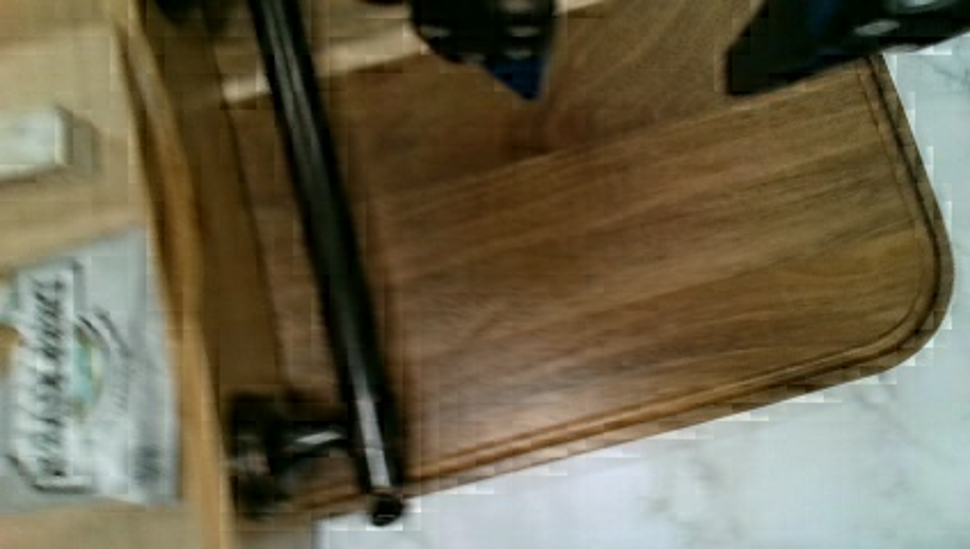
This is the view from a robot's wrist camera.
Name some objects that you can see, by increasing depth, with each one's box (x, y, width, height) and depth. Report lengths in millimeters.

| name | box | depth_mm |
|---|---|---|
| white plastic bag | [0, 231, 178, 281] | 306 |
| white block | [0, 105, 96, 78] | 323 |
| brown wooden cutting board | [233, 57, 719, 433] | 357 |
| wooden drawer | [0, 0, 233, 549] | 363 |

